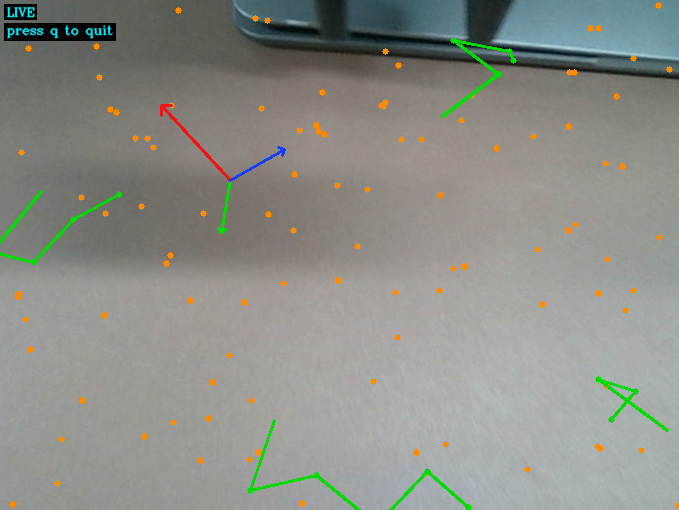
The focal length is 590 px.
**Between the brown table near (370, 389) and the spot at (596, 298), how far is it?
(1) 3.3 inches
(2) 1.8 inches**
(1) 3.3 inches

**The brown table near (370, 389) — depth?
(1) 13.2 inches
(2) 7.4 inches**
(2) 7.4 inches

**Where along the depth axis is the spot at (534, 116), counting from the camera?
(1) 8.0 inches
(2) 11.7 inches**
(1) 8.0 inches

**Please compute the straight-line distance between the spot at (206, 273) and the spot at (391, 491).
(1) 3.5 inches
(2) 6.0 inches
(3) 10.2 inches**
(1) 3.5 inches

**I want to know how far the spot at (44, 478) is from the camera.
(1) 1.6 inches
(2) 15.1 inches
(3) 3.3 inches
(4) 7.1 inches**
(4) 7.1 inches

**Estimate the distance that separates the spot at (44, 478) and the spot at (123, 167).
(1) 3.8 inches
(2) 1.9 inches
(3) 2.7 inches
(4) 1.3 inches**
(1) 3.8 inches

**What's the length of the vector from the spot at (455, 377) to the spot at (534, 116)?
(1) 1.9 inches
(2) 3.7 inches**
(2) 3.7 inches

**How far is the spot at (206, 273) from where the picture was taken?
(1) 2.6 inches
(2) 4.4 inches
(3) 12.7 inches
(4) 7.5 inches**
(4) 7.5 inches

